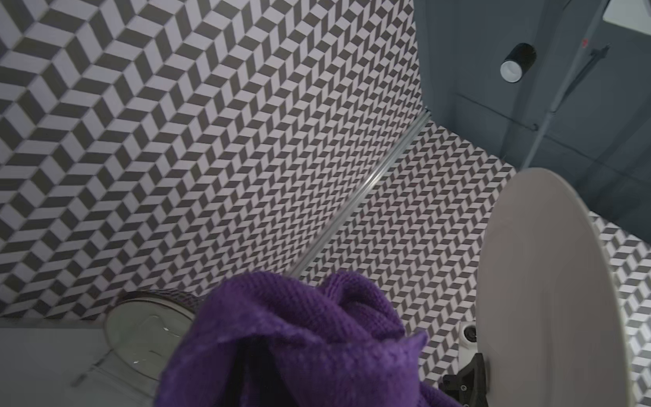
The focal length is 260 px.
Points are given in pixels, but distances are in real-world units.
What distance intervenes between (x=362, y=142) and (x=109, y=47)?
601mm

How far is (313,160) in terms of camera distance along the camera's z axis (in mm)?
711

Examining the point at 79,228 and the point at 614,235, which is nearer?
the point at 79,228

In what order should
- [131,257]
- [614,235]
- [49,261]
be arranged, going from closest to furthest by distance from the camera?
[49,261] → [131,257] → [614,235]

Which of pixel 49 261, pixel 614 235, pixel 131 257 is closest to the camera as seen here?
pixel 49 261

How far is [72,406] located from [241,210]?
0.406 meters

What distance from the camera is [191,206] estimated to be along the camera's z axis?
534 mm

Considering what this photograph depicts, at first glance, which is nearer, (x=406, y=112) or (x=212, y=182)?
(x=212, y=182)

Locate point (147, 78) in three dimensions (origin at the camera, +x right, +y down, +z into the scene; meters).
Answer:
(-0.246, -0.161, 0.385)

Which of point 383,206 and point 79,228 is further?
point 383,206

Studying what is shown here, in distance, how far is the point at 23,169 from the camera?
34.6 centimetres

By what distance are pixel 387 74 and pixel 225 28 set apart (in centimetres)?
45.7

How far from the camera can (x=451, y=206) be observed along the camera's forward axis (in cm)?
83.4

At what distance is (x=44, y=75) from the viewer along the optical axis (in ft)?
1.048

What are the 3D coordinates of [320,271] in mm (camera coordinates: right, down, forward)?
(-15, 217, 876)

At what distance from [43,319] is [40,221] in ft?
0.618

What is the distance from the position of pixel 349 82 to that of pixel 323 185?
0.274 metres

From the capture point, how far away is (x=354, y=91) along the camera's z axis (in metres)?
0.680

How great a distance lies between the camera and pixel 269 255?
0.791 meters

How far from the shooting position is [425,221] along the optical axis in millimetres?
838

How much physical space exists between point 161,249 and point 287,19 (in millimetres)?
474

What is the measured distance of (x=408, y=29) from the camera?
699 millimetres

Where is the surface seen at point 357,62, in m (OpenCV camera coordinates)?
(0.076, -0.308, 0.635)
